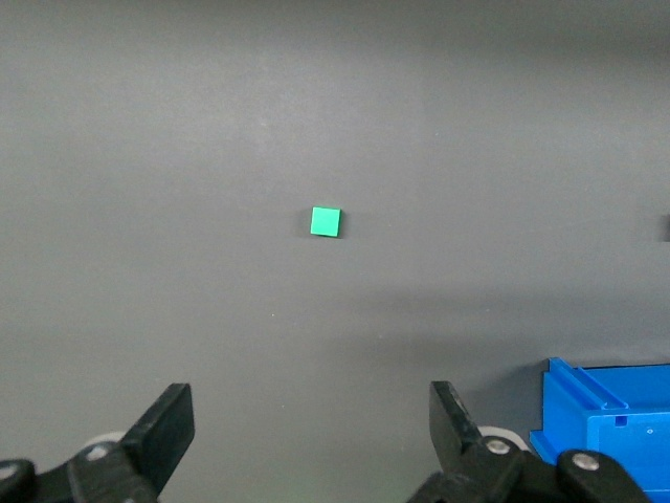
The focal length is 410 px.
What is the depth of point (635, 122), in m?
0.540
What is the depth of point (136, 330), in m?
0.600
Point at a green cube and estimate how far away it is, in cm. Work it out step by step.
Pixel: (326, 220)
Edges: (311, 220), (340, 223)
Apparent size = √((340 - 311)² + (223 - 220)²) = 29 px
True size ≈ 4.0 cm
Depth = focal length × true size / apparent size = 410 × 4.0 / 29 = 56.6 cm
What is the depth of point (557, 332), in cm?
58.6
